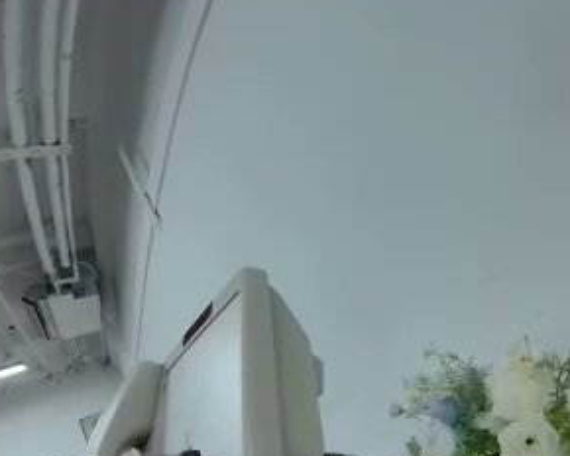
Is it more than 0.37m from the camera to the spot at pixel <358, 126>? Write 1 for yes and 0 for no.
1
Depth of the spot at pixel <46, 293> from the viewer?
2.47m from the camera.
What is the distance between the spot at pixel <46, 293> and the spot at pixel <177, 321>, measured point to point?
It comes to 2.18m.
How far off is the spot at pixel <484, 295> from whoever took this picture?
0.39m or so.
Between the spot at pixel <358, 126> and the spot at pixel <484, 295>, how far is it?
Best guess: 0.34m.
